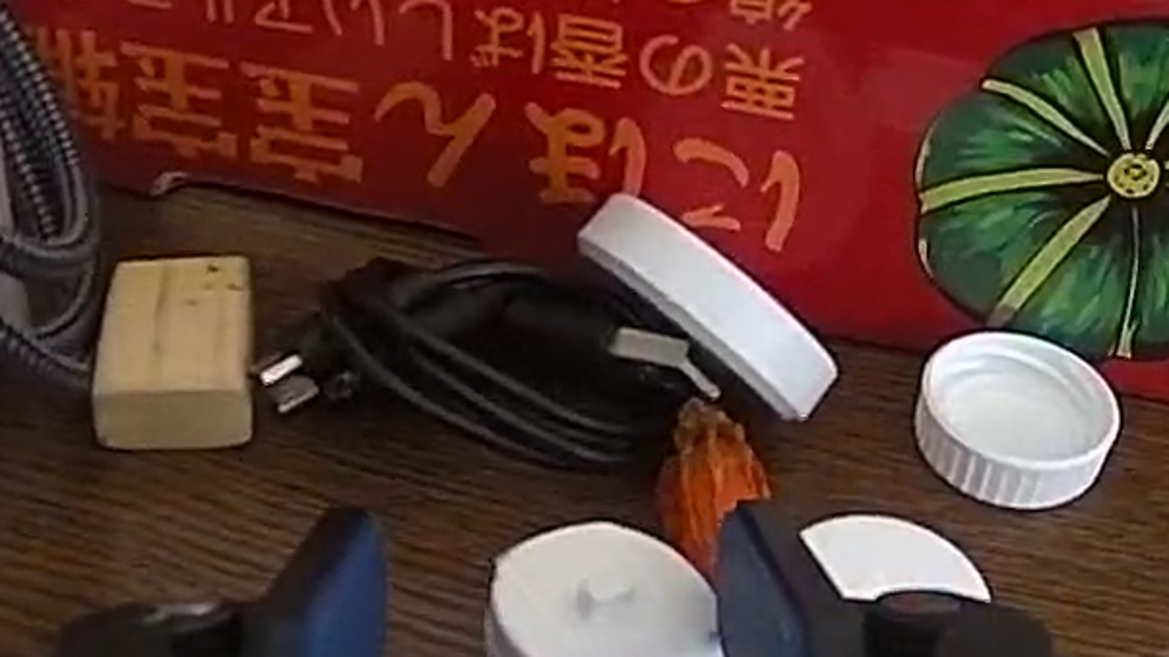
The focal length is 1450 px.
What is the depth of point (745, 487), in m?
0.181
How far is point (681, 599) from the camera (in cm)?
16.5
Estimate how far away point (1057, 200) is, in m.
0.201
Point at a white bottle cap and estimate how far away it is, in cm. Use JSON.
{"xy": [1018, 425], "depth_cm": 20.1}
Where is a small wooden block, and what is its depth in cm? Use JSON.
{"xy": [167, 380], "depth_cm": 19.4}
